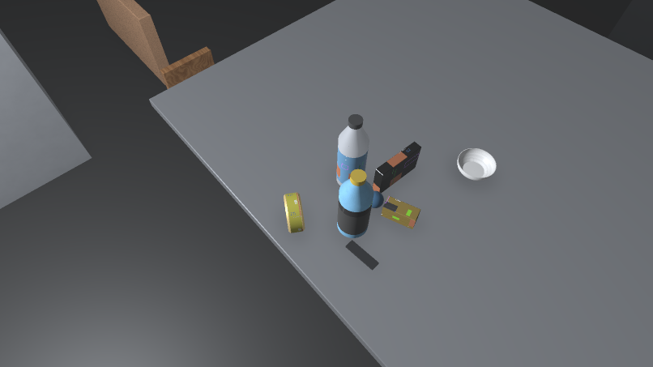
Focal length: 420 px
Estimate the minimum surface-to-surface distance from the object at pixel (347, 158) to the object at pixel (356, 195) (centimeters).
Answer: 5.7 cm
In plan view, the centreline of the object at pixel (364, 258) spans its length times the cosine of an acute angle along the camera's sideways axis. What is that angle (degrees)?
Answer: 44 deg
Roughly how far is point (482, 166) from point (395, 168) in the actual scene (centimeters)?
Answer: 23.6 cm
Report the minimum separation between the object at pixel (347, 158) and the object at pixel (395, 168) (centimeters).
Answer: 2.7 cm
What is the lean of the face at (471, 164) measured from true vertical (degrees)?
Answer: 87 deg
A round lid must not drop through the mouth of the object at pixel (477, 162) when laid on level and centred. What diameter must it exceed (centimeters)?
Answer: 8.5 cm
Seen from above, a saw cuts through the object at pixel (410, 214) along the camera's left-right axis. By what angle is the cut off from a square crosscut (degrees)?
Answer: 63 deg
